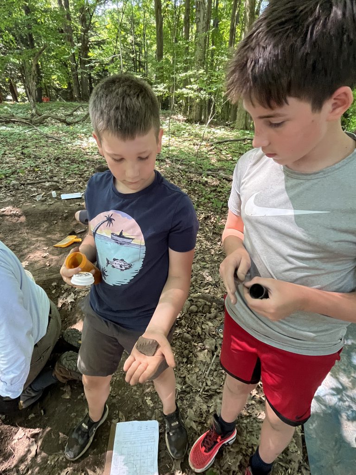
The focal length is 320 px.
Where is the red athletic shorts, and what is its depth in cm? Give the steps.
Pixel: (274, 371)
Opposite edges: (223, 339), (313, 396)
Span in the image = sqrt((313 - 223)^2 + (396 - 339)^2) = 107 px
Actual span ≈ 26.7 cm
Distance = focal length * actual span / span in the image = 320 * 26.7 / 107 = 79.9 cm
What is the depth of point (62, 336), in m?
1.39
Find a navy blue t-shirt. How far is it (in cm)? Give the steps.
Pixel: (135, 244)
Opposite edges: (122, 325), (155, 170)
Span in the image = sqrt((155 - 122)^2 + (325 - 170)^2) = 158 px
Actual span ≈ 44.1 cm
Distance = focal length * actual span / span in the image = 320 * 44.1 / 158 = 89.3 cm
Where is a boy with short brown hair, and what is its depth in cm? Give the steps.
Pixel: (132, 259)
Opposite edges: (132, 77), (169, 451)
Span in the image = sqrt((169 - 132)^2 + (451 - 77)^2) = 376 px
Actual span ≈ 102.8 cm
Distance = focal length * actual span / span in the image = 320 * 102.8 / 376 = 87.5 cm
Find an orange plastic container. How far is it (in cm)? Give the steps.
Pixel: (83, 265)
Opposite edges: (68, 255), (101, 277)
Span in the image = sqrt((101 - 68)^2 + (277 - 255)^2) = 40 px
Actual span ≈ 11.2 cm
Distance = focal length * actual span / span in the image = 320 * 11.2 / 40 = 89.6 cm
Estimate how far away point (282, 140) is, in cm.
63.5
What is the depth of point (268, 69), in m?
0.60
